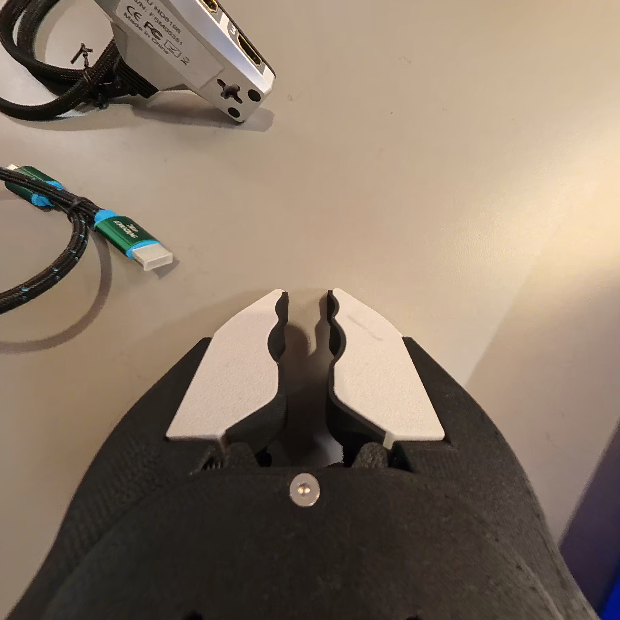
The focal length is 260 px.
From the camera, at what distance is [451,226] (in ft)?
0.499

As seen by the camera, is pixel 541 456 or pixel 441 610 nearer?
pixel 441 610

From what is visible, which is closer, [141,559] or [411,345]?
[141,559]

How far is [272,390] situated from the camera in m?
0.074

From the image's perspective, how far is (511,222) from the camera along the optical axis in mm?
151

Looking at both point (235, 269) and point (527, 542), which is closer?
point (527, 542)

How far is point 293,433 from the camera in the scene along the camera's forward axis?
0.135 m

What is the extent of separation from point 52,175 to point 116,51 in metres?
0.087

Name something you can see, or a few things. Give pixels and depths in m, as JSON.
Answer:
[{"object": "silver adapter", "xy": [188, 57], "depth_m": 0.130}, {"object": "tabletop", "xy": [402, 168], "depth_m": 0.160}]

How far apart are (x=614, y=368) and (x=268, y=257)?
0.192m

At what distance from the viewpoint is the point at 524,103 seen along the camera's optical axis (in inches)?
6.45

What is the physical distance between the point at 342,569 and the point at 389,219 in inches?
6.06

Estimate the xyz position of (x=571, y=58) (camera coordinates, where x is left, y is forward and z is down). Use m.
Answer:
(-0.169, 0.168, -0.163)

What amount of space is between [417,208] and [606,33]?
177 millimetres

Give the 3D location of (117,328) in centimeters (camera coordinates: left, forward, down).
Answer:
(11.1, 15.0, 1.1)

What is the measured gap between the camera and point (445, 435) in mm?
63

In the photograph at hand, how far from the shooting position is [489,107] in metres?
0.165

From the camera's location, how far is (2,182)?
17.0cm
